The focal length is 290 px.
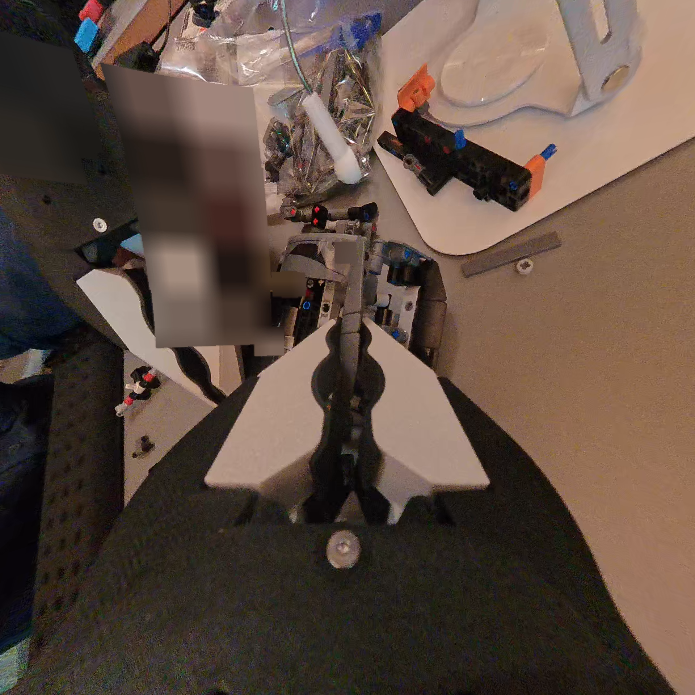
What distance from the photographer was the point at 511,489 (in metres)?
0.063

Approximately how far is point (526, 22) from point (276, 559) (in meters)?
0.297

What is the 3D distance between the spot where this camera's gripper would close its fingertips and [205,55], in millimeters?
314

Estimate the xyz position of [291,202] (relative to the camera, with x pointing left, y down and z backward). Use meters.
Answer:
(0.043, -0.111, -0.223)

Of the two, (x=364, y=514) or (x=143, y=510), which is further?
(x=364, y=514)

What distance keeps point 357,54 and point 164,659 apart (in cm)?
33.0

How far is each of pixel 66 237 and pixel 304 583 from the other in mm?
176

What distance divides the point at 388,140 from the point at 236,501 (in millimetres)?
240

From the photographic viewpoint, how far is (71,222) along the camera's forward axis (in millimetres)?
133

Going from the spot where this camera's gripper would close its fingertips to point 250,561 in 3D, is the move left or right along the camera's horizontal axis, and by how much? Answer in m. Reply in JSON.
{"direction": "left", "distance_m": 0.016}

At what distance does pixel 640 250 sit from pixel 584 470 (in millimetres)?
106

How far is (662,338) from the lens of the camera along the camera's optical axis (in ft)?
0.419

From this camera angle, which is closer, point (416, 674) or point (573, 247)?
point (416, 674)

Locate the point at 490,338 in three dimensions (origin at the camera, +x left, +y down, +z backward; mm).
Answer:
(-78, -5, -159)

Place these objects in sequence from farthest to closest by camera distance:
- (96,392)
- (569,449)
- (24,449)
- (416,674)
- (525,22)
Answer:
(24,449) → (96,392) → (525,22) → (569,449) → (416,674)

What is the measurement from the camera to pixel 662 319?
129 millimetres

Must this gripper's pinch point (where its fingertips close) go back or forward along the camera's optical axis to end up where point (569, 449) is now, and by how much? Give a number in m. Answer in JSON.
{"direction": "back", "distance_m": 0.019}

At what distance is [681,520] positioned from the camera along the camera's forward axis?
113 millimetres

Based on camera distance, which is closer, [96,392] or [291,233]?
[291,233]

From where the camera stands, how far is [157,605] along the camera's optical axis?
0.141 ft

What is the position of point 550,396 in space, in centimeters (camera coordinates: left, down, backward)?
(-9.8, 2.4, -14.1)

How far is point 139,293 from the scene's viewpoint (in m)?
0.145

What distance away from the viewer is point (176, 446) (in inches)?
2.79

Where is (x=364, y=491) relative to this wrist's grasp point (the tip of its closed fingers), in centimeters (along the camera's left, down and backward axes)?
(-0.8, 8.3, 1.5)

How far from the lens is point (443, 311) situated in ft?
0.486

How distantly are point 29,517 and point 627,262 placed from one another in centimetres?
55.7

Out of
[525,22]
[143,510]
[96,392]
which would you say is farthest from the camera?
[96,392]
